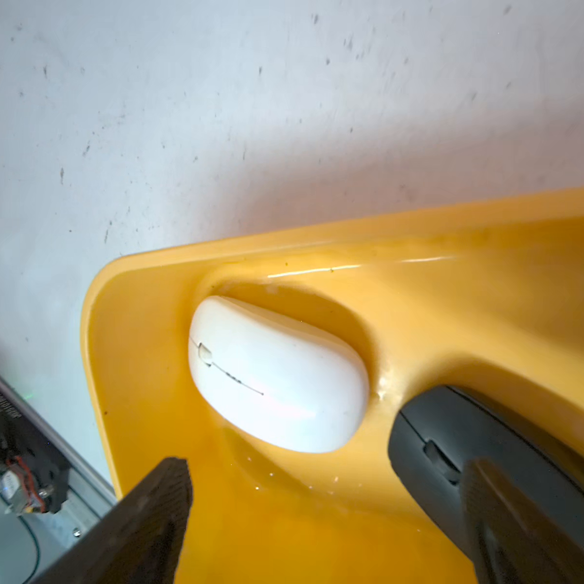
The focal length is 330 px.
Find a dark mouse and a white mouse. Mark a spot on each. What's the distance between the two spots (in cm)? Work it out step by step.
Dark mouse: pixel (452, 428), depth ≈ 13.8 cm
White mouse: pixel (277, 374), depth ≈ 15.3 cm
Difference across the image ≈ 7.9 cm
Depth difference = 15.3 - 13.8 = 1.5 cm
Distance = √(difference across the image² + depth difference²) = √(7.9² + 1.5²) = 8.0 cm
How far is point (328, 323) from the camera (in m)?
0.172
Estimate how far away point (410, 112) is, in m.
0.138
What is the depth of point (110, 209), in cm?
22.4
